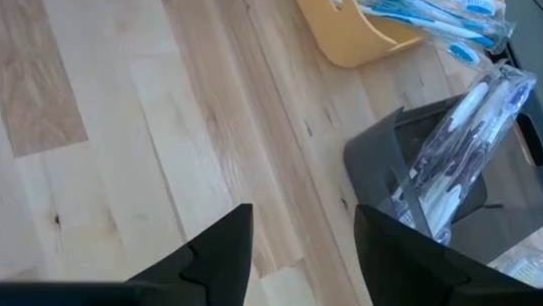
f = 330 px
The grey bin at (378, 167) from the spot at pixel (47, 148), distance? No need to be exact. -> Approx. 25 cm.
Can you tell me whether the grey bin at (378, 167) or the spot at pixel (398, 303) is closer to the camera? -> The spot at pixel (398, 303).
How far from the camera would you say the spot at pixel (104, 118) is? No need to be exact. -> Approx. 25 cm.
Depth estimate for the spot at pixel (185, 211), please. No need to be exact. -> Approx. 25 cm.
